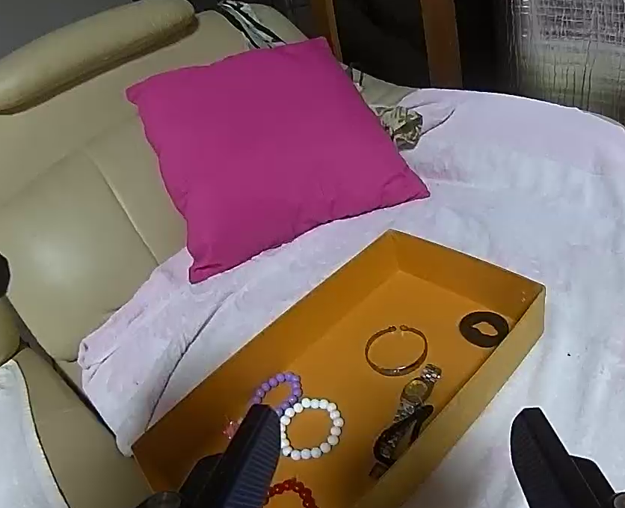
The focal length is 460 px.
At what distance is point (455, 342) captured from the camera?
429 mm

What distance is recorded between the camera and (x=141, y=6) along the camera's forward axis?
83.6cm

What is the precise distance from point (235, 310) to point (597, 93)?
1025 millimetres

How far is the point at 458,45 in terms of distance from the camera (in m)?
1.004

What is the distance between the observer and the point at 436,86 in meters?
1.075

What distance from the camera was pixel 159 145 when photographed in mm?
694

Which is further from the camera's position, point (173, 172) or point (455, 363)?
point (173, 172)

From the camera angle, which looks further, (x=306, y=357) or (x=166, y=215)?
(x=166, y=215)

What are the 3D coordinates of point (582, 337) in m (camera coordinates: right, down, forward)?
(0.265, 0.080, 0.395)

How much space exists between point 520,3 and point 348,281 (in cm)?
96.5

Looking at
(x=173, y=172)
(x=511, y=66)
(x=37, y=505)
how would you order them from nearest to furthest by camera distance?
1. (x=37, y=505)
2. (x=173, y=172)
3. (x=511, y=66)

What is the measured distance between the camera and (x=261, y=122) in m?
0.700

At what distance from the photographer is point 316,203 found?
686 millimetres

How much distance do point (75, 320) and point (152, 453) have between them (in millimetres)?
354

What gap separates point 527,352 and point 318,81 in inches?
22.18

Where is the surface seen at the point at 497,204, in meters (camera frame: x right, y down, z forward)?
(0.275, -0.077, 0.651)

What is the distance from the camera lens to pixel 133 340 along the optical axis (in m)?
0.615
